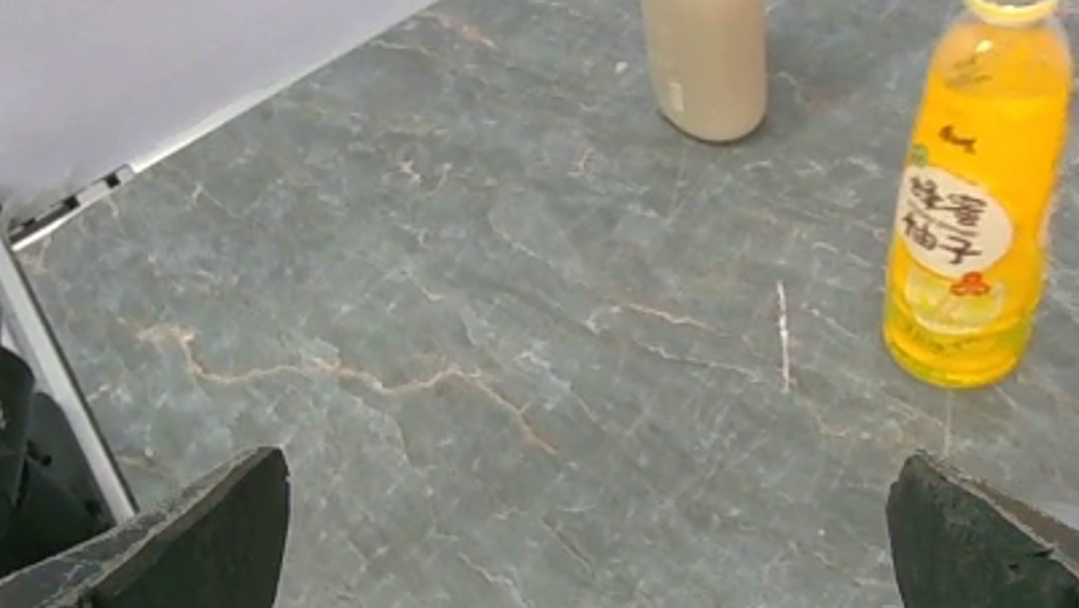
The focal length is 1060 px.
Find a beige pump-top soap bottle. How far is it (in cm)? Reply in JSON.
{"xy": [703, 4], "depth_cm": 54.0}
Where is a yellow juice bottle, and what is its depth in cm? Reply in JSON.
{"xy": [967, 264], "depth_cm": 42.5}
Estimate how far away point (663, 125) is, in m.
0.634
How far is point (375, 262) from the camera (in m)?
0.605
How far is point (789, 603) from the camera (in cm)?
45.5
